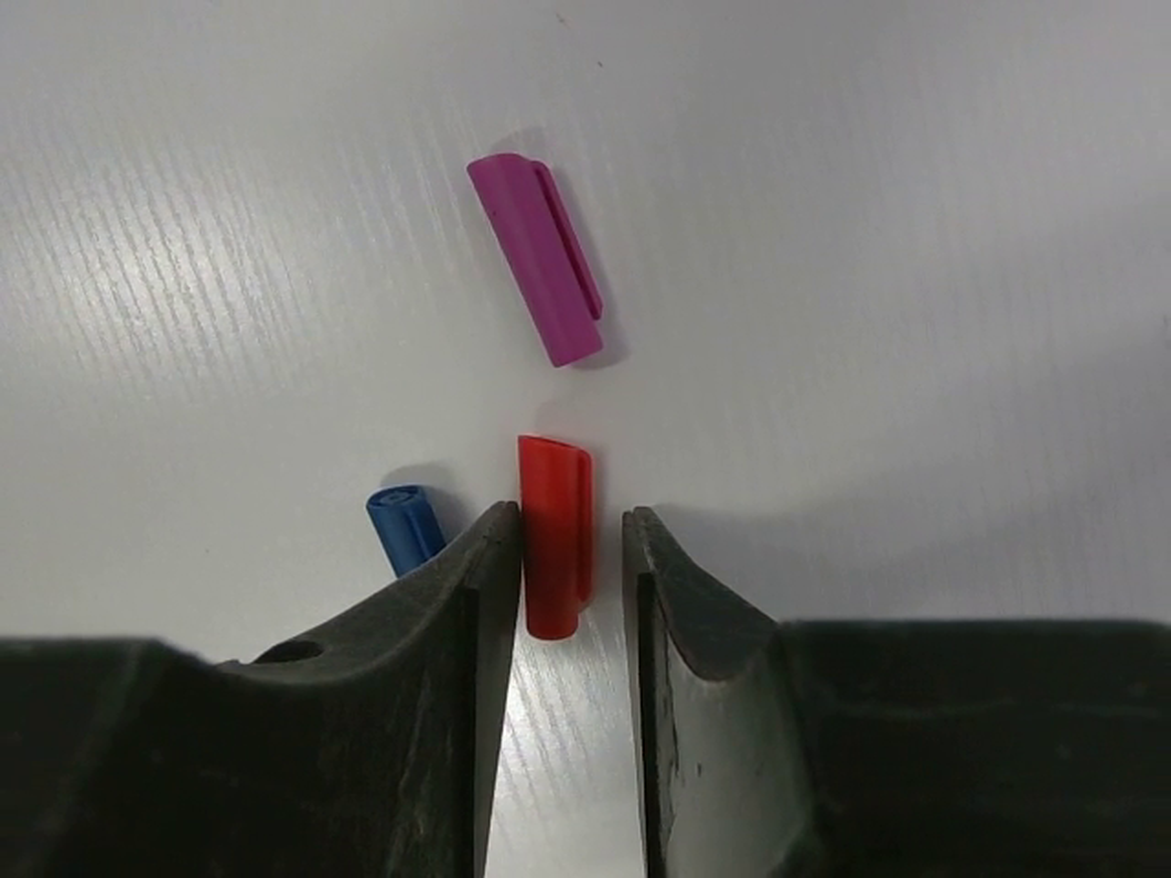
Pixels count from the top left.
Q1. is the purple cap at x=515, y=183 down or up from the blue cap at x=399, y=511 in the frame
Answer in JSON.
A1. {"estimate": "up"}

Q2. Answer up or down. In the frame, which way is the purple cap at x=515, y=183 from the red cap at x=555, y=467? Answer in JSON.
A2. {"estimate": "up"}

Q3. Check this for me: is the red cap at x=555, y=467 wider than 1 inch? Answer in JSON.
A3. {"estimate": false}

